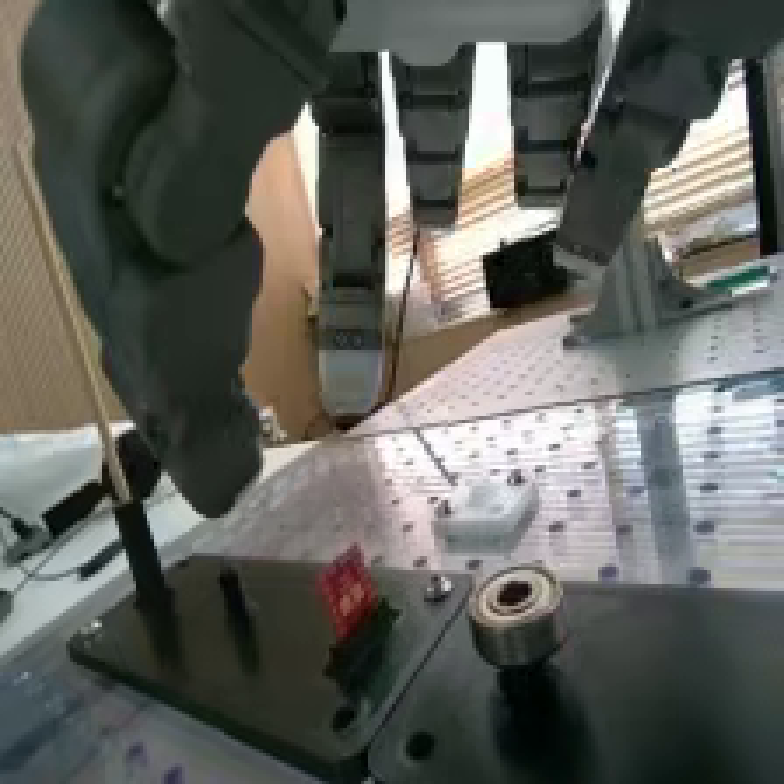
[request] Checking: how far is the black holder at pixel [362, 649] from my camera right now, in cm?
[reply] 14.7
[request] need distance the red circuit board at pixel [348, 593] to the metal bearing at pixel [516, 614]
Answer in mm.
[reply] 60
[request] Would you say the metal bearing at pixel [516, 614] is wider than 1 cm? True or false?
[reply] true
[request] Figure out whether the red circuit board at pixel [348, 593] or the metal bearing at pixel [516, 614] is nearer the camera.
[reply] metal bearing
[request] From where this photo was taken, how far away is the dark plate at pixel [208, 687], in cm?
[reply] 15.9
